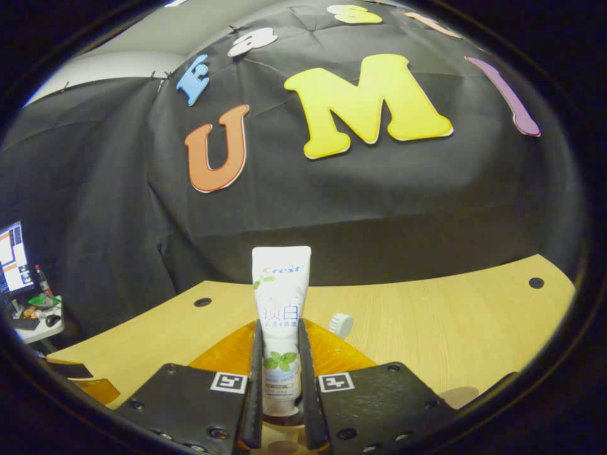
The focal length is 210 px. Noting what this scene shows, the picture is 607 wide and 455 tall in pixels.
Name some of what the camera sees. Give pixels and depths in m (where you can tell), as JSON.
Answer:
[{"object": "tube", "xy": [281, 297], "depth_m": 0.132}, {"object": "toothbrush", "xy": [341, 324]}]

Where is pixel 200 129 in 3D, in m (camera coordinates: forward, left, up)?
(0.606, 0.370, 0.423)

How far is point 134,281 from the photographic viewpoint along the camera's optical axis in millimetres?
595

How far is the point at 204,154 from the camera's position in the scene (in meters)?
0.605

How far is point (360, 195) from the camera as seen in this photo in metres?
0.424

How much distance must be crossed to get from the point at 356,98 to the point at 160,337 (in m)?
0.758

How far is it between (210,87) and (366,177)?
741mm

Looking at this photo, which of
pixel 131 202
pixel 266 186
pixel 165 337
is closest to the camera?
pixel 165 337

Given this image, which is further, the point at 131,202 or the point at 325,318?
the point at 131,202

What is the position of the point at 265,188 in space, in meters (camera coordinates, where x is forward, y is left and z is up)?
(0.516, 0.098, 0.118)

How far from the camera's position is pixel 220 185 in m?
0.579

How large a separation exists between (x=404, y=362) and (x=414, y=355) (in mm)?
18

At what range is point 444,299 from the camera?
289mm

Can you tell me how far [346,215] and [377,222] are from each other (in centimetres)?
7.0

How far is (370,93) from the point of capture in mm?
373

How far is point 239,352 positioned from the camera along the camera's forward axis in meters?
0.088

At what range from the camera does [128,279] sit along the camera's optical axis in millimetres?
570

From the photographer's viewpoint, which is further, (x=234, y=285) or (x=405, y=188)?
(x=234, y=285)
